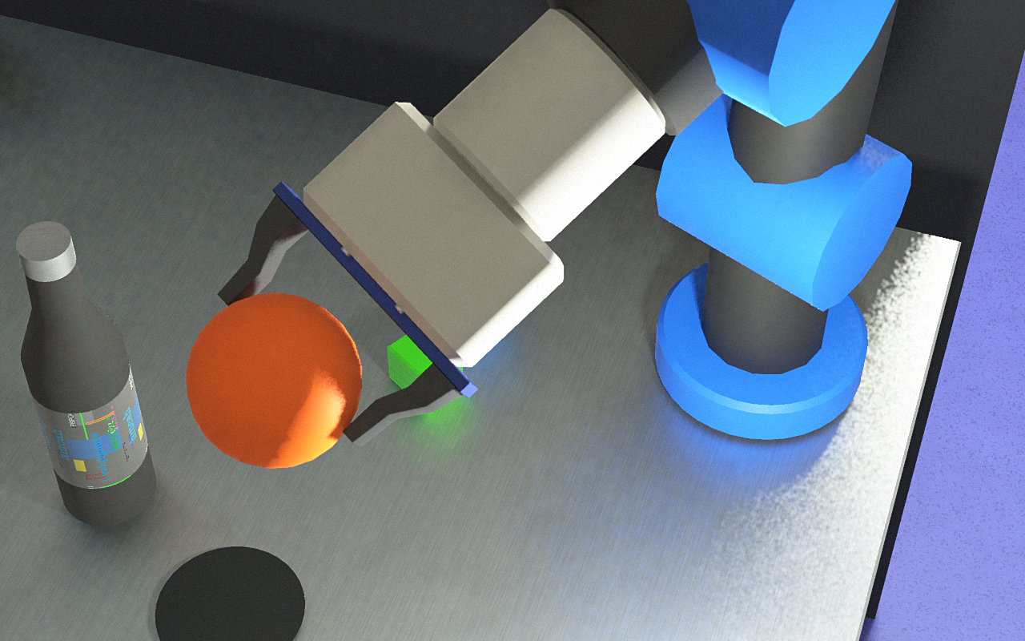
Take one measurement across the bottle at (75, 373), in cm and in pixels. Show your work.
True size: about 5.9 cm
Opposite edges: (28, 385), (128, 360)
Size in the image = sqrt((128 - 28)^2 + (385 - 360)^2) = 103 px
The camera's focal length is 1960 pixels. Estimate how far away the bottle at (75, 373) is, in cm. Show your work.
Depth = focal length * true size / size in the image = 1960 * 5.9 / 103 = 112.3 cm
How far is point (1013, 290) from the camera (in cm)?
239.0
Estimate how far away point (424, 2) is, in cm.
164.2
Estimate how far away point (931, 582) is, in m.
2.117
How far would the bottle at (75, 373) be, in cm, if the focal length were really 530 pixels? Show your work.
Depth = focal length * true size / size in the image = 530 * 5.9 / 103 = 30.4 cm
